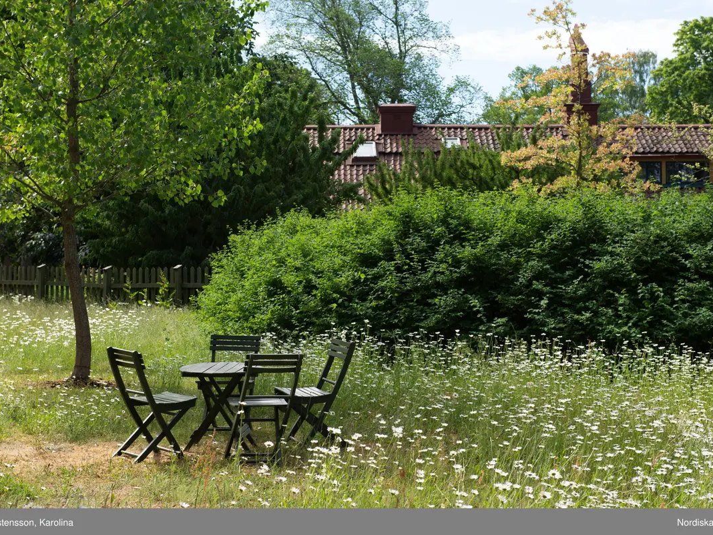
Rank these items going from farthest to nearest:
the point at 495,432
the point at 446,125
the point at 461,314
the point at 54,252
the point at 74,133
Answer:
the point at 446,125
the point at 54,252
the point at 461,314
the point at 74,133
the point at 495,432

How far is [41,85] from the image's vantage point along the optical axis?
8.45m

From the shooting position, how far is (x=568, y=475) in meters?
5.20

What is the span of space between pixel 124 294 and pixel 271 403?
11586mm

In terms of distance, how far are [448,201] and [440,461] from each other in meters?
6.50

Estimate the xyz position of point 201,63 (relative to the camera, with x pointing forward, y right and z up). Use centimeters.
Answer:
(919, -197, 258)

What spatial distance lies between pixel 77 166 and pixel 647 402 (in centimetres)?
682

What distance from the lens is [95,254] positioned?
58.9 ft

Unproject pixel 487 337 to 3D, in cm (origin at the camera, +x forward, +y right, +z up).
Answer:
(1029, 185, -100)

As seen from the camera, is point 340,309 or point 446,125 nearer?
point 340,309

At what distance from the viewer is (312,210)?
1698 cm

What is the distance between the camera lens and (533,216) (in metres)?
11.0

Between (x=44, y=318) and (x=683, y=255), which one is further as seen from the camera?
(x=44, y=318)

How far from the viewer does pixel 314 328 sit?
1075 centimetres

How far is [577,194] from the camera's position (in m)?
11.4

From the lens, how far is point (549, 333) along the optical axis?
10.3m

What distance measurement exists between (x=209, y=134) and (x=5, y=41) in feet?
8.39

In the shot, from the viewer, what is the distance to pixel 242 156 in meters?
17.1

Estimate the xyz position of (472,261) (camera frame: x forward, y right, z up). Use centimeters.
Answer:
(1060, 170, 9)

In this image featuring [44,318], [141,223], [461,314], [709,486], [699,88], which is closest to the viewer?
[709,486]

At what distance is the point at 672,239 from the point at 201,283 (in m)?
9.63

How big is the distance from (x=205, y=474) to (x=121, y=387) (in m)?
1.37

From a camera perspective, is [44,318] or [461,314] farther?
[44,318]
